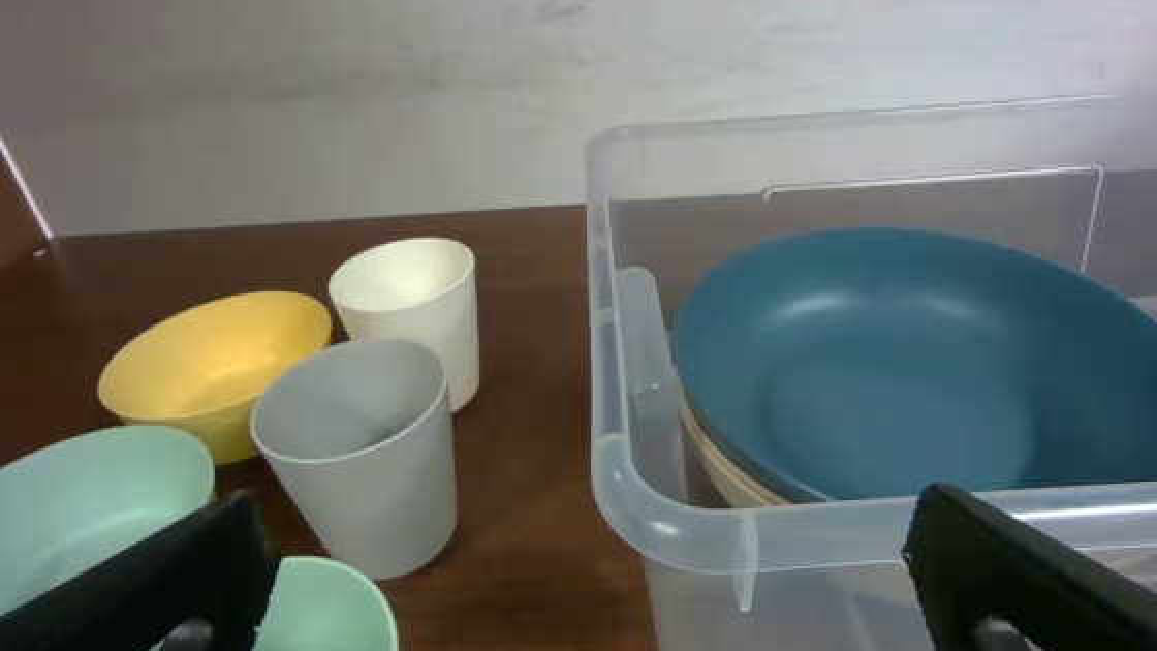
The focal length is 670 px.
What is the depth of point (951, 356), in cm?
34.1
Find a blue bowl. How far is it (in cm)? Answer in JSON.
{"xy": [905, 358], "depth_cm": 34.7}
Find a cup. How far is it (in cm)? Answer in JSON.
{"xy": [403, 286], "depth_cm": 37.8}
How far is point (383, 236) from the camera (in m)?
0.610
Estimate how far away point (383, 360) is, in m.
0.295
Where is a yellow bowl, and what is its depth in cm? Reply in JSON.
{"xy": [189, 377], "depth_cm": 40.1}
